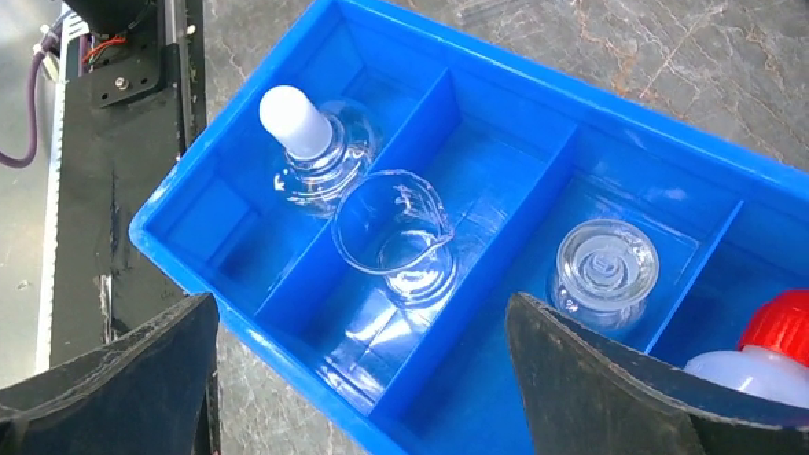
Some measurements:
From the camera's view, relative to the white squeeze bottle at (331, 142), the tray at (529, 151) is on the right.
The sideways direction that takes the gripper away from the white stopper is right.
